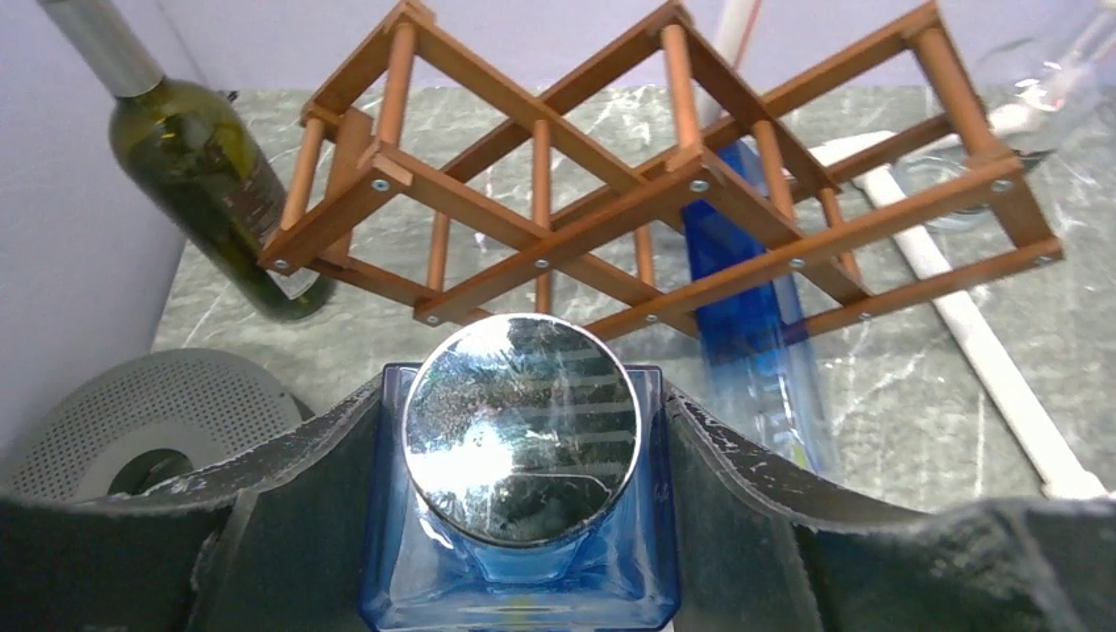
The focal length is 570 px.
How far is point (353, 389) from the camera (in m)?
0.46
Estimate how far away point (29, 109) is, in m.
0.40
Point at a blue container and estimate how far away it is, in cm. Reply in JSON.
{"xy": [448, 582], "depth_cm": 11.0}
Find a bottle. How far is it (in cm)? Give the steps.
Location: (191, 158)
Edge pixels: (142, 190), (230, 105)
Size in the image = √((230 - 142)² + (190 - 105)²) = 122 px
Physical size ≈ 7.3 cm
Depth = focal length · physical size / size in the image = 570 · 7.3 / 122 = 34.1 cm
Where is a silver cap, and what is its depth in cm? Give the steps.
Location: (521, 433)
Edge pixels: (416, 378), (626, 482)
Size in the image = √((626 - 416)² + (482 - 378)²) = 234 px
Physical size ≈ 4.3 cm
Depth = focal length · physical size / size in the image = 570 · 4.3 / 234 = 10.5 cm
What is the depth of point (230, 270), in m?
0.42
